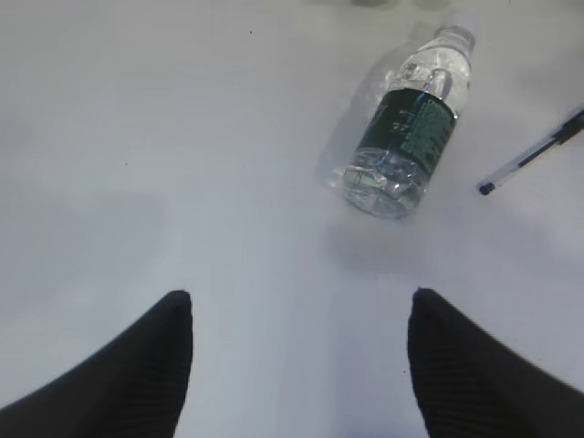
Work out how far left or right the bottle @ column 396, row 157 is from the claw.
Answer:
68 mm right
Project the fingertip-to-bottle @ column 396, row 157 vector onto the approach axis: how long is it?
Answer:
around 201 mm
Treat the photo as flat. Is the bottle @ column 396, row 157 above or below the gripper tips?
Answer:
above
